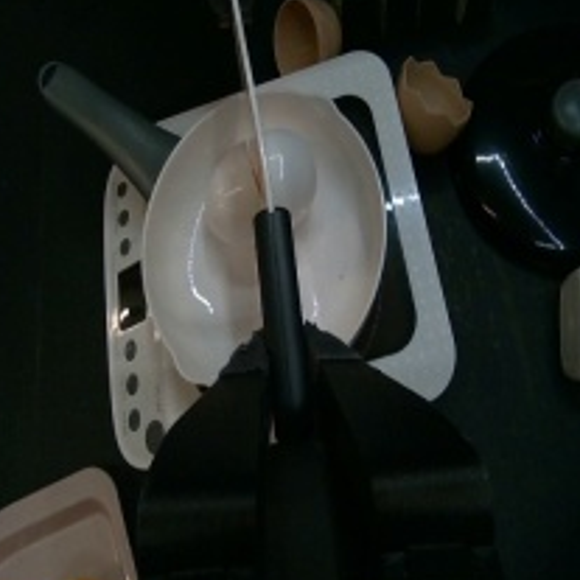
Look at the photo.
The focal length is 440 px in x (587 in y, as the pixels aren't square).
**Depth estimate for the spot at pixel (418, 455), please.
A. 13 cm
B. 8 cm**
B

**Depth estimate for the spot at pixel (494, 169), please.
A. 8 cm
B. 47 cm
C. 26 cm
D. 15 cm**
C

**Camera-to-white bowl-shaped pan near (332, 242) range?
A. 23 cm
B. 3 cm
C. 6 cm
D. 12 cm**
A

